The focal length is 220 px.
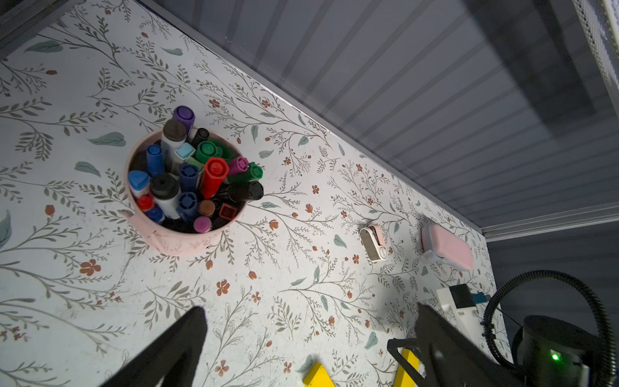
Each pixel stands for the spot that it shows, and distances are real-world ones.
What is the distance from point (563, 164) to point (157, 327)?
0.828 m

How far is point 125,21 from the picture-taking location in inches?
12.14

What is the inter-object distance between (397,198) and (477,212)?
15.79 inches

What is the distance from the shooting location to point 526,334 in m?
0.237

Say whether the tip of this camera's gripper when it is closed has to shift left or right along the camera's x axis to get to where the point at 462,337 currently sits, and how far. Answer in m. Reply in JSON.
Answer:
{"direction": "right", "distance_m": 0.052}

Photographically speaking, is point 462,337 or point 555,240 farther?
point 555,240

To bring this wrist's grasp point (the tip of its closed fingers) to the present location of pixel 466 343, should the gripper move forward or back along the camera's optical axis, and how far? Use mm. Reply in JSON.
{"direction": "back", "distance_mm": 24}

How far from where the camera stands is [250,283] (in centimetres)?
29.0

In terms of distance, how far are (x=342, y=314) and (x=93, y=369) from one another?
29.7 centimetres

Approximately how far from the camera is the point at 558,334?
22.8cm

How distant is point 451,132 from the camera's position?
1.601 ft

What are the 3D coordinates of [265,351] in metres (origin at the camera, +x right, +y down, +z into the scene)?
(-0.055, 0.187, 0.274)

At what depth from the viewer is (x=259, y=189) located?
6.97 inches

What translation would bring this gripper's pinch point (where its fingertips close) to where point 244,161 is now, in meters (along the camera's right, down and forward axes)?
(-0.056, -0.076, 0.092)

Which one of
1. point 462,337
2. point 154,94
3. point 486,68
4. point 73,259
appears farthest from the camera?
point 486,68

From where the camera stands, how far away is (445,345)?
0.246 ft

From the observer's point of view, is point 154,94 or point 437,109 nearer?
point 154,94

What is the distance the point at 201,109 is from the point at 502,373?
0.384 meters

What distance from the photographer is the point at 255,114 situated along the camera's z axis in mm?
384

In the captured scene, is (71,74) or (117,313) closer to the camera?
(117,313)

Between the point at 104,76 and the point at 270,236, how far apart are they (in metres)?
0.286

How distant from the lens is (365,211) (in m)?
0.461

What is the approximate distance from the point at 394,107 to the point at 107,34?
48.5 centimetres

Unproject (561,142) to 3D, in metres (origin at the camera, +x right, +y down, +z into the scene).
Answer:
(0.540, -0.102, 0.463)

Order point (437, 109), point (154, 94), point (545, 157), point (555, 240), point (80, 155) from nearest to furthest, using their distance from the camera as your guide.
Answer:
point (80, 155), point (154, 94), point (437, 109), point (545, 157), point (555, 240)

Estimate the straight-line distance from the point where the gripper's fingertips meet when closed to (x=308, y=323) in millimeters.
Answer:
254

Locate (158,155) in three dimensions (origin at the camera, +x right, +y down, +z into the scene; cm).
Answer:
(-10.1, -2.4, 14.5)
